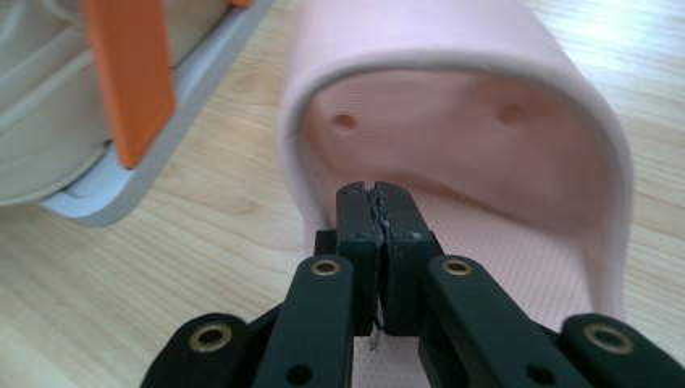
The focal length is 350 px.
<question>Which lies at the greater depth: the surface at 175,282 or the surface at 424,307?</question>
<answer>The surface at 175,282</answer>
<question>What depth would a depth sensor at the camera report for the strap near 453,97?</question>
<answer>15.4 centimeters</answer>
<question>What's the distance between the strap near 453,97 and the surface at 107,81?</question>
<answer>14.3 centimeters</answer>
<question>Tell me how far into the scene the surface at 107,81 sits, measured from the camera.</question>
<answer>13.9 centimeters</answer>
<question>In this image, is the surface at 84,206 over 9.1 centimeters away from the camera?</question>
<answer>Yes</answer>
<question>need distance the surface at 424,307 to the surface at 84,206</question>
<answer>15.8 centimeters</answer>
